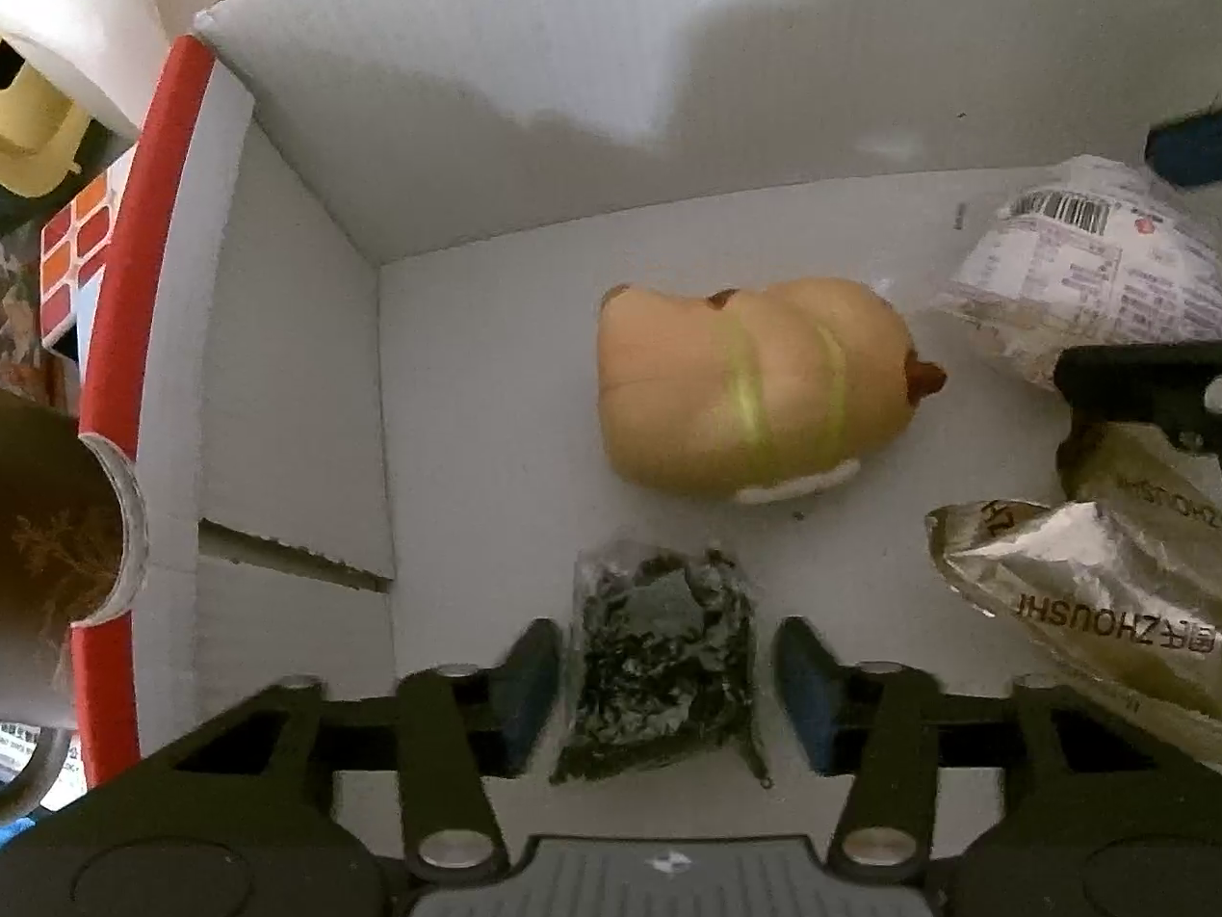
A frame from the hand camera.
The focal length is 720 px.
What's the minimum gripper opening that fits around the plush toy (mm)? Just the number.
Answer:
45
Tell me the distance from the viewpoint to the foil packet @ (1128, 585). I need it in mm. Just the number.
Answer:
126
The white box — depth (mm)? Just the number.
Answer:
164
